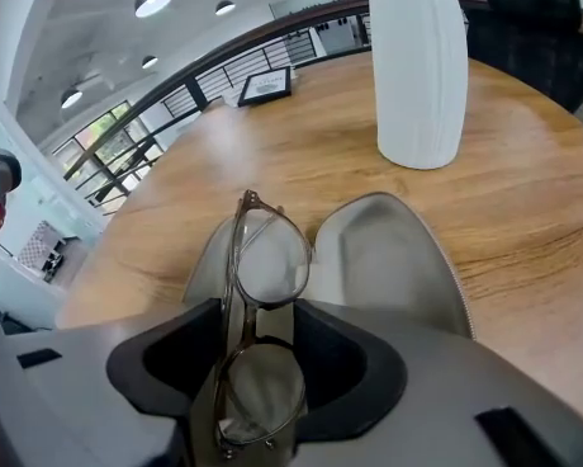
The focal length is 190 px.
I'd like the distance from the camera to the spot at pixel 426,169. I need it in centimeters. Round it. 19 centimeters
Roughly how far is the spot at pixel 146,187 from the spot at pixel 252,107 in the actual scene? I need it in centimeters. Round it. 37 centimeters
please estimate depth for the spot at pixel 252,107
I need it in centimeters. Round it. 48 centimeters
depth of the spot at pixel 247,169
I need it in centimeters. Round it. 29 centimeters
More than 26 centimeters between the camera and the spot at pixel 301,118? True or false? True
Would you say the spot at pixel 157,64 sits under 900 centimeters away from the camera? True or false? True
